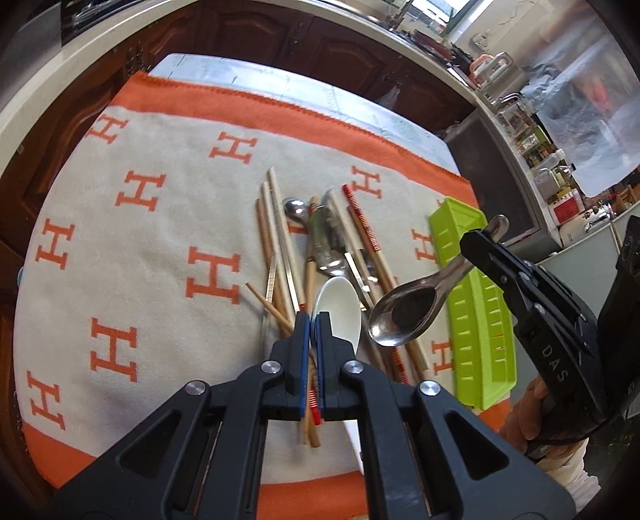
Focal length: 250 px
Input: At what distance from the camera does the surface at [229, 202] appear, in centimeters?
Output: 21.6
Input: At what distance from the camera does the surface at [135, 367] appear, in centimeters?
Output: 13.3
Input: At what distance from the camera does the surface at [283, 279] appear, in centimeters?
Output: 20.9
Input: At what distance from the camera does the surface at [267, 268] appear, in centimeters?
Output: 20.7
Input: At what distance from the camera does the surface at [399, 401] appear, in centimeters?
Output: 6.2
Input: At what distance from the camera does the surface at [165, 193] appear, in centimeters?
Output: 19.3
